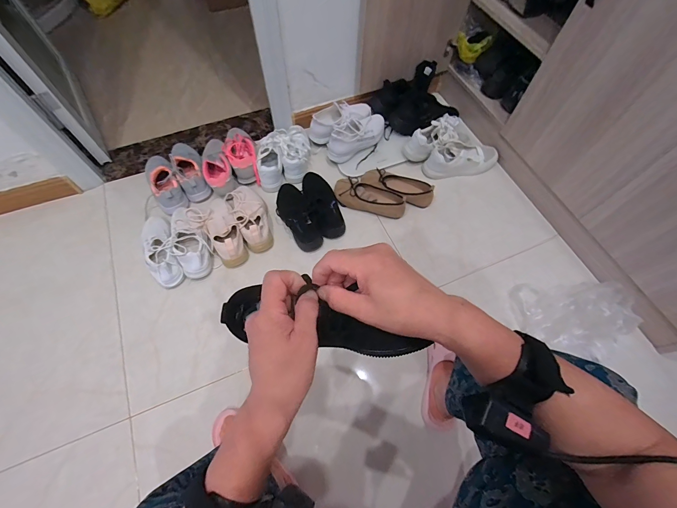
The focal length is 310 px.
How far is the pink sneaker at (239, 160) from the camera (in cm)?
108.0
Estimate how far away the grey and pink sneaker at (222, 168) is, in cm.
105.6
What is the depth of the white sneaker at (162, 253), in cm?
91.8
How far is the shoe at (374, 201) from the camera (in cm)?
101.1
